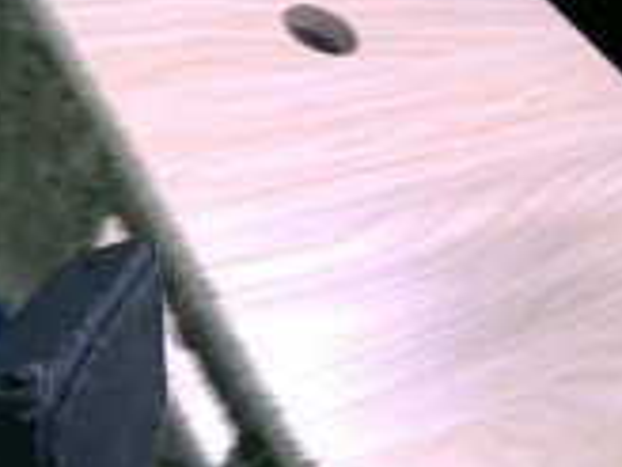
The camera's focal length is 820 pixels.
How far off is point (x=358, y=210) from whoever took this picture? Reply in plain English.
The estimated depth of point (x=358, y=210) from the camera is 41.7 cm.
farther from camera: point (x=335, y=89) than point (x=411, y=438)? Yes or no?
yes
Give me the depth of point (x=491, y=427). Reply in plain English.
The distance between the camera and point (x=491, y=427) comes out to 35.5 cm.
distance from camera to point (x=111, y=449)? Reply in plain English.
The distance from the camera to point (x=111, y=449) is 8.4 cm.
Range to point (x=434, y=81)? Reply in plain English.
Point (x=434, y=81) sits 52.1 cm from the camera.
